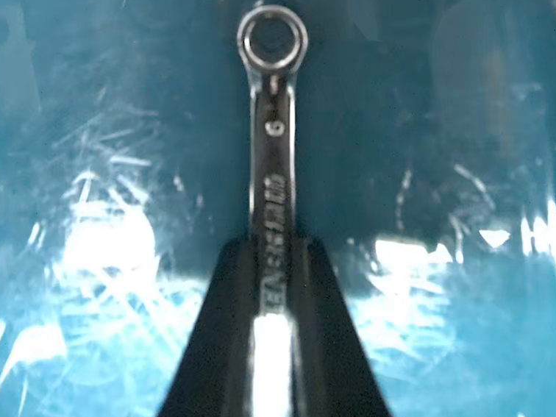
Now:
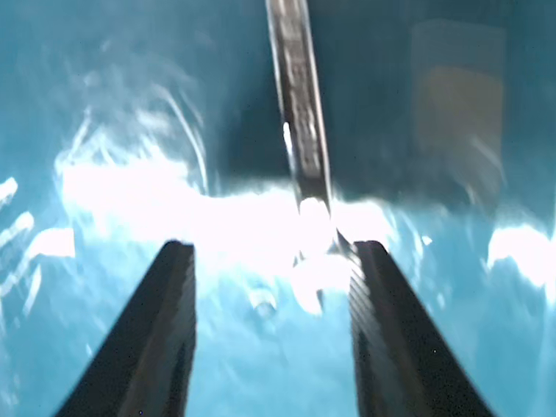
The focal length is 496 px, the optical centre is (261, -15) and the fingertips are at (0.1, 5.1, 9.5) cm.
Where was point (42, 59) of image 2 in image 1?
out of view
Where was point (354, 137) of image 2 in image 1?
[344, 178]
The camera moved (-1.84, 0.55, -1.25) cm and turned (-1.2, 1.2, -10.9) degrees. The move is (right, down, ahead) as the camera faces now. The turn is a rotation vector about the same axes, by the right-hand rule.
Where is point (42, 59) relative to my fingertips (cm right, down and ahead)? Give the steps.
Same point in image 1: out of view, so can't triangulate
Estimated depth ≈ 10.2 cm
Right of the camera = (x - centre x) · depth / focal length = (42 - 261) · 10.2 / 496 = -4.5 cm
Down from the camera = (y - centre y) · depth / focal length = (59 - (-15)) · 10.2 / 496 = 1.5 cm
Offset = (right, down, depth) - fingertips = (-4.5, 1.5, 10.2) - (0.1, 5.1, 9.5) = (-4.6, -3.6, 0.7) cm
Between the fingers? no
